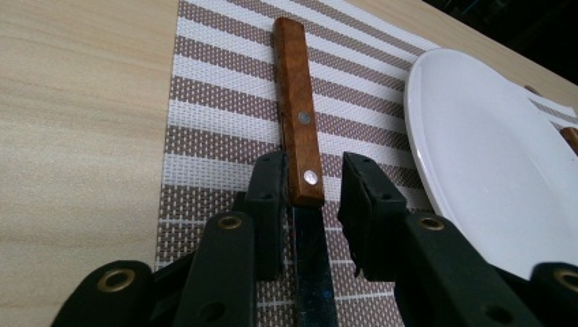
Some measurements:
Give the depth of the surface at (131, 243) relative to the camera. [centimetres] about 8.3 cm
How far are the striped placemat seen at (225, 116) and the white plate seen at (491, 157) from each other in centimetres? about 18.3 cm
What's the distance between the surface at (131, 243) and the wooden-handled knife seen at (293, 96) in centimetres? about 8.2 cm
the depth at the white plate seen at (491, 157) in centimetres? about 19.9 cm
